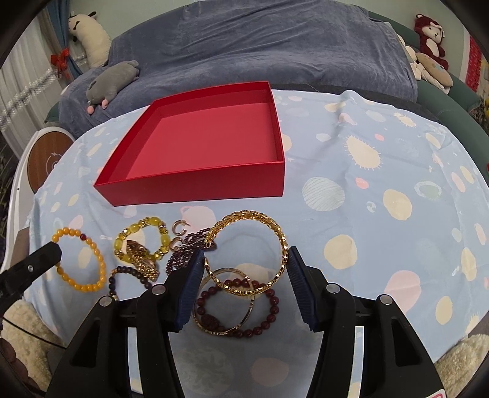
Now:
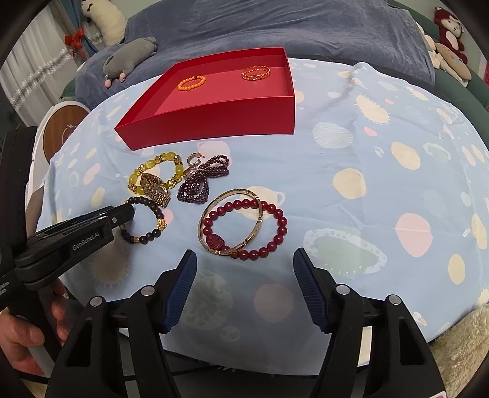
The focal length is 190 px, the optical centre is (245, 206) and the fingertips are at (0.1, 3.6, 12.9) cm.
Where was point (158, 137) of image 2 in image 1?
[140, 197]
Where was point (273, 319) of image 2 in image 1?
[271, 383]
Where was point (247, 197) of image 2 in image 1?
[238, 276]
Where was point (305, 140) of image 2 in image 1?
[295, 203]
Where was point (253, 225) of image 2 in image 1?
[246, 308]
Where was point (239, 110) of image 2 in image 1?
[225, 177]
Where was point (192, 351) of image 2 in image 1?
out of view
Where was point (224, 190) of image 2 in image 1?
[214, 268]
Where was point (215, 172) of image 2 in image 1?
[202, 247]
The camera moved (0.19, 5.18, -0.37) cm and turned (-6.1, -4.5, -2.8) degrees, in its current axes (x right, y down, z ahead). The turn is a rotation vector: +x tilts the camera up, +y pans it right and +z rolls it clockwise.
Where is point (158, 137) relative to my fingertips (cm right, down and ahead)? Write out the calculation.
In image 1: (140, 197)
Lens distortion: too large to triangulate
Depth ≈ 22.0 cm
Right of the camera ≈ -11.6 cm
Down from the camera ≈ -9.1 cm
From the fingertips = (right, down, depth) - fingertips = (-11.6, -9.1, 22.0) - (0.1, 3.6, 12.9) = (-11.7, -12.7, 9.1) cm
Between the fingers? no
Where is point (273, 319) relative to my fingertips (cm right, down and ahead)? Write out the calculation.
In image 1: (271, 383)
Lens distortion: too large to triangulate
Depth ≈ 11.6 cm
Right of the camera ≈ 2.0 cm
Down from the camera ≈ 7.9 cm
From the fingertips = (right, down, depth) - fingertips = (2.0, 7.9, 11.6) - (0.1, 3.6, 12.9) = (1.9, 4.3, -1.3) cm
Between the fingers? no
